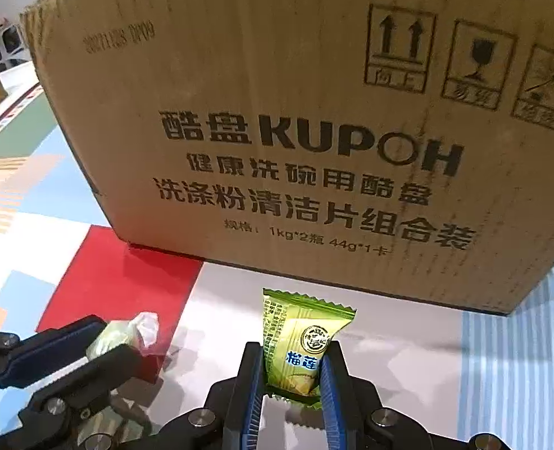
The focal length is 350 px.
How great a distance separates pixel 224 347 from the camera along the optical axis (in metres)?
0.160

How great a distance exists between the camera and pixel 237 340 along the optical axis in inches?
6.38

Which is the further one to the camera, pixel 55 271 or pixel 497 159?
pixel 55 271

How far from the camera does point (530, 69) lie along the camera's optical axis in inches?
2.57

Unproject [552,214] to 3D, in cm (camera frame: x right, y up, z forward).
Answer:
(9.6, 0.6, 9.4)

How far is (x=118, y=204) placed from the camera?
169 millimetres

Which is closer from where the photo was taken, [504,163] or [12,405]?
[504,163]

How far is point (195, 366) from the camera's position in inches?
6.07

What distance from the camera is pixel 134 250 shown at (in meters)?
0.205

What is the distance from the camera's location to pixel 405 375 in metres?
0.141

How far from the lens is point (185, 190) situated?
146mm

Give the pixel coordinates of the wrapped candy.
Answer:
(123, 332)

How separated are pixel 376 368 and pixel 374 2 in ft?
0.473

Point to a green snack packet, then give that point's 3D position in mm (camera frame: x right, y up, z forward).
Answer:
(300,344), at (8, -39, 108)

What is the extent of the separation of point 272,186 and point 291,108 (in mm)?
35

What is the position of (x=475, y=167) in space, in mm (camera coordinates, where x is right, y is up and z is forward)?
(61, 19, 94)

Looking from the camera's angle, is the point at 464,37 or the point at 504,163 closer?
the point at 464,37

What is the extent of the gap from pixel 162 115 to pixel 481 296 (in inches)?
6.21

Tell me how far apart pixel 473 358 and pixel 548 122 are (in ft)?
0.389
